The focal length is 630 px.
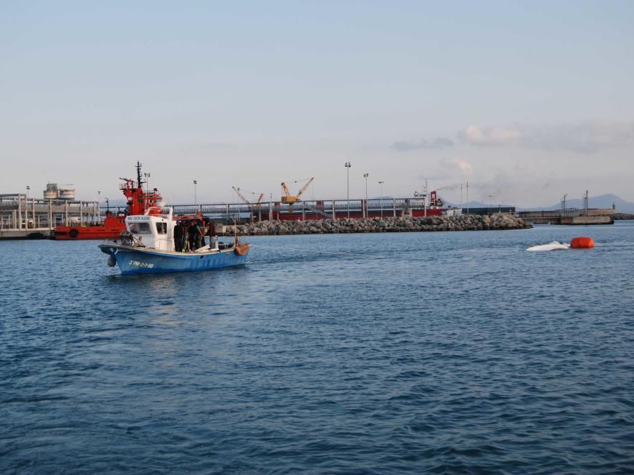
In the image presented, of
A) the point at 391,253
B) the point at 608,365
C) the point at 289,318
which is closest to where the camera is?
the point at 608,365

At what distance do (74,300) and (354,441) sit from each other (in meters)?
27.5

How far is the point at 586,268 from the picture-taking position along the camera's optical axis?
49.7 meters

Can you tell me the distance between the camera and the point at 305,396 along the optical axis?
15972 mm

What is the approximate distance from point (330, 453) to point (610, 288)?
29769mm

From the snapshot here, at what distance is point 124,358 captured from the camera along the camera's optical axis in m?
20.8

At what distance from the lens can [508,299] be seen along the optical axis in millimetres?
32648

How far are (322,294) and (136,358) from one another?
17.5m

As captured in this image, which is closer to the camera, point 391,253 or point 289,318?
point 289,318

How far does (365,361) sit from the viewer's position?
1958 cm

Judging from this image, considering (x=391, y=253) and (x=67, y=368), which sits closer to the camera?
(x=67, y=368)

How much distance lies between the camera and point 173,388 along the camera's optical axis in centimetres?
1709

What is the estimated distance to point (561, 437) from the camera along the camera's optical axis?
13.0 meters

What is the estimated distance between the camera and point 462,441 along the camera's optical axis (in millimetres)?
12829

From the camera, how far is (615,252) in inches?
2676

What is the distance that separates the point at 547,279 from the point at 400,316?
18.7m

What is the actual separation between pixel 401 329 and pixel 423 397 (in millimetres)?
9134

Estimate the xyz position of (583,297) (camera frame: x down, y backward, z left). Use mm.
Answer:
(3212, -33044, -14169)

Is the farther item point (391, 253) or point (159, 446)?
point (391, 253)

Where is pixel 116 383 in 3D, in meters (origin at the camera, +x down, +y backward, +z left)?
(4.12, -17.65, 5.63)

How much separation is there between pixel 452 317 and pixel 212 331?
34.2 ft

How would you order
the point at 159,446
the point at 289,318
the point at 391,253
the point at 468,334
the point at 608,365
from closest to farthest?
the point at 159,446 < the point at 608,365 < the point at 468,334 < the point at 289,318 < the point at 391,253

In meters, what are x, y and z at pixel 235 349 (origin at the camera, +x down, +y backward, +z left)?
(3.89, -21.65, 2.81)
